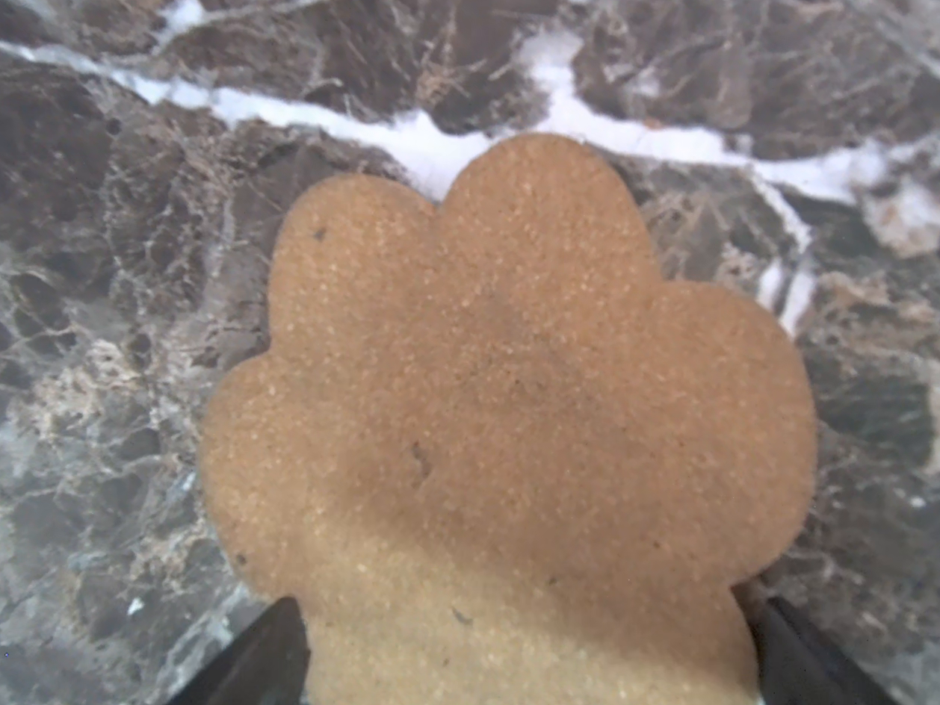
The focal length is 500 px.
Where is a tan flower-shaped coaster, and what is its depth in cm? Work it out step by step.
Location: (506, 458)
Endpoints: (202, 462), (813, 462)
Apparent size = 813 - 202 = 611 px
True size: about 11.7 cm
Distance from the camera = focal length * true size / apparent size = 500 * 11.7 / 611 = 9.6 cm
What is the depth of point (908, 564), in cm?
9.1
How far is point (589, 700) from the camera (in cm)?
9.4
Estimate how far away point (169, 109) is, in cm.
10.3
